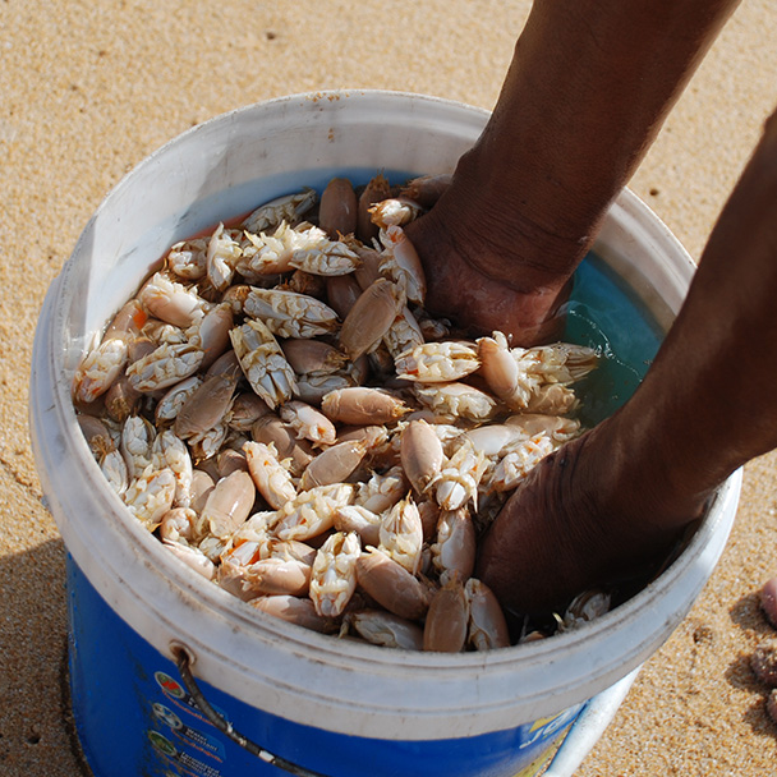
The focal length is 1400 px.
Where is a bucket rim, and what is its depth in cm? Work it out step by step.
Location: (191, 592)
Edge pixels: (31, 415), (715, 553)
Apparent span = √((715 - 31)² + (553 - 415)²) = 698 px
Actual span ≈ 27.2 cm
Depth = focal length × actual span / apparent span = 1400 × 27.2 / 698 = 54.6 cm
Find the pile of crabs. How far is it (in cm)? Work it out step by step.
Location: (326, 419)
Edge pixels: (143, 283), (587, 619)
Apparent span = √((587 - 143)² + (619 - 283)²) = 557 px
Actual span ≈ 27.6 cm
Depth = focal length × actual span / apparent span = 1400 × 27.6 / 557 = 69.4 cm
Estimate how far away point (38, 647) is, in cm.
78.0
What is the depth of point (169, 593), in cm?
53.6
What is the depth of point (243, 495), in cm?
66.4
